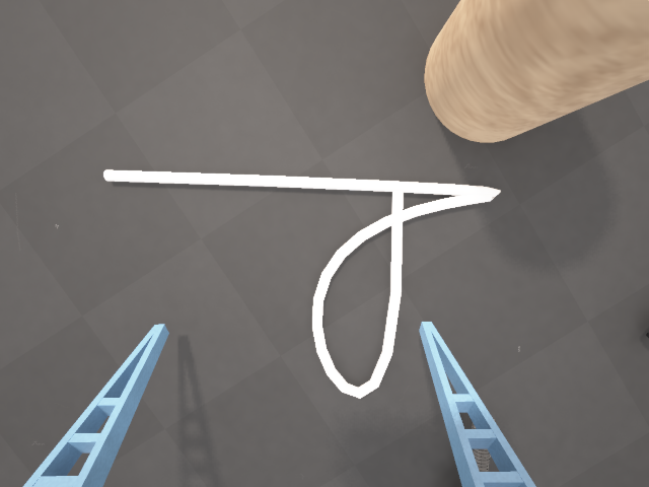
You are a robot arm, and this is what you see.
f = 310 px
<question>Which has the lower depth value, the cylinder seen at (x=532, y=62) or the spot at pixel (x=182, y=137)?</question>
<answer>The cylinder seen at (x=532, y=62)</answer>
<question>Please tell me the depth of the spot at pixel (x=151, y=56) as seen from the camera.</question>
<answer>120 mm</answer>
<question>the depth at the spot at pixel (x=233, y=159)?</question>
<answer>124 mm</answer>
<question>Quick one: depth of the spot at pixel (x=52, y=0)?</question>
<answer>118 mm</answer>
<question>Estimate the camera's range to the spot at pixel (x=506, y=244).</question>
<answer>129 mm</answer>
